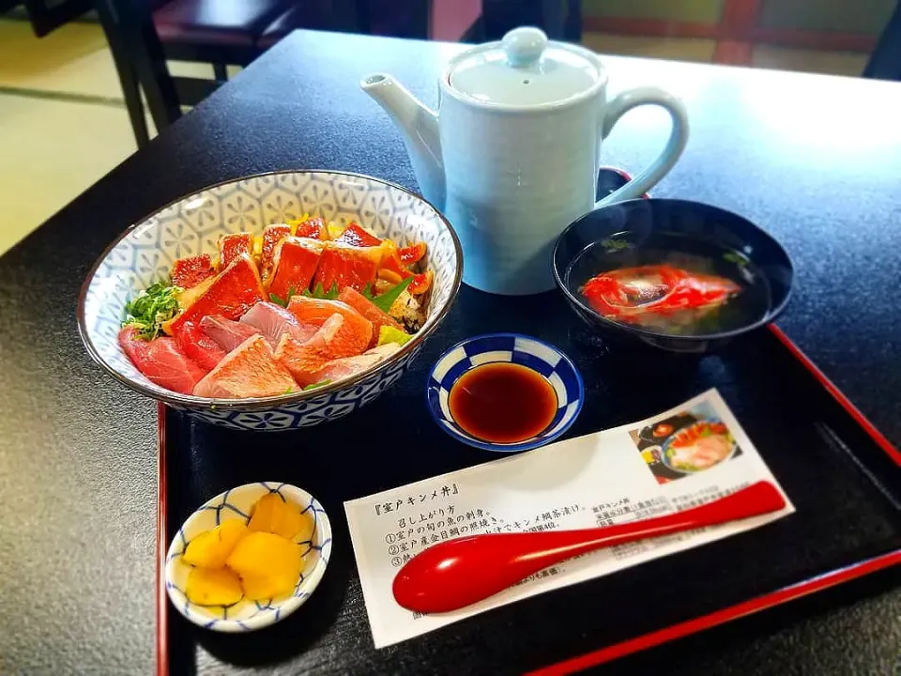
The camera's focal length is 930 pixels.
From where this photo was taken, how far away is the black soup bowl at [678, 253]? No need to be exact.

52 centimeters

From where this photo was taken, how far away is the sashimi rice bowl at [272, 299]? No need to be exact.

51 centimeters

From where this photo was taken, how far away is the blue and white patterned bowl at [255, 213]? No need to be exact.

55 centimeters

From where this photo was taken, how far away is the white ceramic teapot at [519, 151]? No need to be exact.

47 centimeters

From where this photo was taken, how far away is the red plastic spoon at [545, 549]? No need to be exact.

41 centimeters

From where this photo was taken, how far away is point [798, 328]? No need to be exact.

51 centimeters

